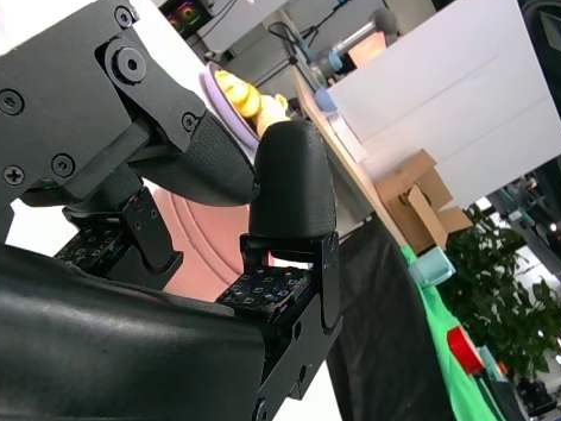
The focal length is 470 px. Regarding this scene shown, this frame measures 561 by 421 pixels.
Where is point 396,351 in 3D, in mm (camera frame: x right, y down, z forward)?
(242, 294, 971)

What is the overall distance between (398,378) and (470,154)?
76.11 inches

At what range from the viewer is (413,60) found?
2.33m

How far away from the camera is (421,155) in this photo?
2.45 m

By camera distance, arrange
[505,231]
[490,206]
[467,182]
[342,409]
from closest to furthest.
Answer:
[342,409], [467,182], [505,231], [490,206]

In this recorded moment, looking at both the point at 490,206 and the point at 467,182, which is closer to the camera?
the point at 467,182

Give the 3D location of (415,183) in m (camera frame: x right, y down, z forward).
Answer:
(0.663, -0.130, 2.317)

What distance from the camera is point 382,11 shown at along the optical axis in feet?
9.09

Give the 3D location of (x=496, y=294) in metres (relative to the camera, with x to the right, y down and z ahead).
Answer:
(1.830, 0.712, 3.961)

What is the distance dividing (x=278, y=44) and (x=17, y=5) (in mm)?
2237

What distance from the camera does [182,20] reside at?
2.59 meters

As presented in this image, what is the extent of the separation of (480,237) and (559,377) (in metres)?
1.80

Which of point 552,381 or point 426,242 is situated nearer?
point 426,242

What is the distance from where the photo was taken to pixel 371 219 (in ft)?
4.18

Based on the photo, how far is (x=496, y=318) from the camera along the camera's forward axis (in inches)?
152.13

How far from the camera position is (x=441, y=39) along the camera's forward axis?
7.522ft

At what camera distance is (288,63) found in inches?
91.07

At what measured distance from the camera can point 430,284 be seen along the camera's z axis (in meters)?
1.11

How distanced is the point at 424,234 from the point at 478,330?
6.515ft

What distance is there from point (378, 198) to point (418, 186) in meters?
0.23

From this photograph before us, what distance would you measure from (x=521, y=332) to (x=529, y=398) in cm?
139.8

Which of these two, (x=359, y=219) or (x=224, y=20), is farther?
(x=224, y=20)

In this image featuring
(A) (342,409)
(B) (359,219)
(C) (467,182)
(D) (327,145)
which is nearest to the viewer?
(A) (342,409)
